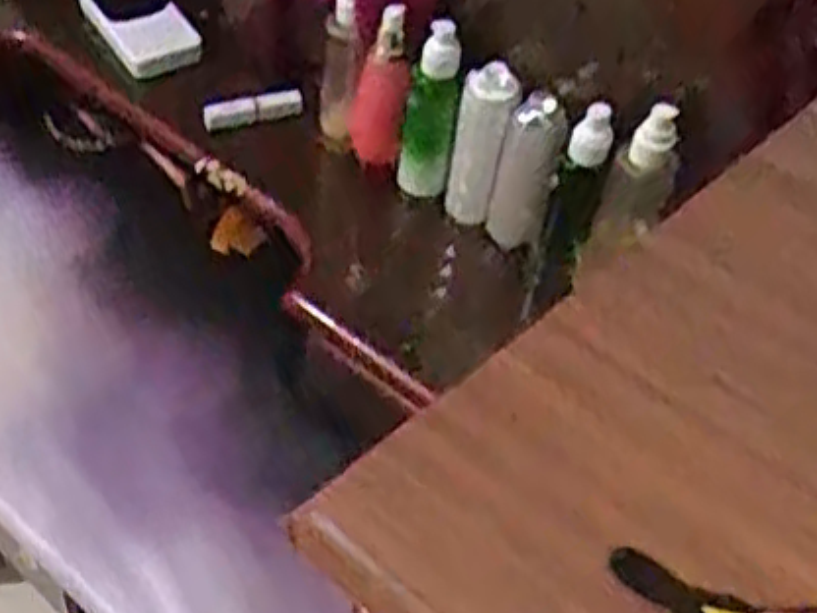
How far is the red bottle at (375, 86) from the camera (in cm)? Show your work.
Edges: (396, 4), (369, 167)
True size ≈ 13.9 cm
Size in the image = √((396 − 369)² + (167 − 4)²) = 165 px
Focal length ≈ 1150 px
Distance = focal length × true size / size in the image = 1150 × 13.9 / 165 = 96.9 cm
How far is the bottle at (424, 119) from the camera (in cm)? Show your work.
Edges: (445, 18), (419, 199)
True size ≈ 15.1 cm
Size in the image = √((445 − 419)² + (199 − 18)²) = 183 px
Distance = focal length × true size / size in the image = 1150 × 15.1 / 183 = 94.9 cm
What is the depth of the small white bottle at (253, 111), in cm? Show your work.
Edges: (202, 120), (303, 99)
True size ≈ 9.5 cm
Size in the image = √((303 − 202)² + (120 − 99)²) = 103 px
Distance = focal length × true size / size in the image = 1150 × 9.5 / 103 = 106.1 cm
